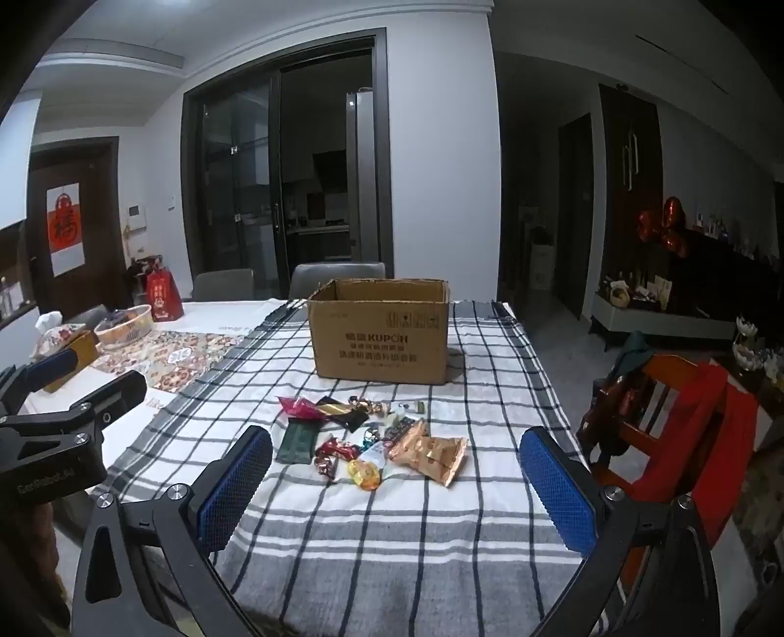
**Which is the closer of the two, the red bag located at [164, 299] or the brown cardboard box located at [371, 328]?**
brown cardboard box

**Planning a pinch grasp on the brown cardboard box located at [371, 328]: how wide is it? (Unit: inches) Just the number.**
9.0

